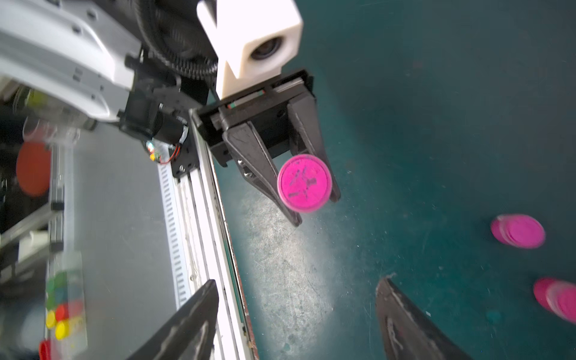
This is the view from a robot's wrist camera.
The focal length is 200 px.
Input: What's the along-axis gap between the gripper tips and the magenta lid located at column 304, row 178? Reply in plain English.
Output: Approx. 0.043 m.
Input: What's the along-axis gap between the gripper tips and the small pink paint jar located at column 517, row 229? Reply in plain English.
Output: Approx. 0.121 m.
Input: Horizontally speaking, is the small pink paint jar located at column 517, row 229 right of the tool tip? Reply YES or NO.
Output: YES.
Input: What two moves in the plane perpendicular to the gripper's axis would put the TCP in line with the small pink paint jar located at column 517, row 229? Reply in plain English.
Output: Move the gripper 0.255 m right and 0.068 m down.
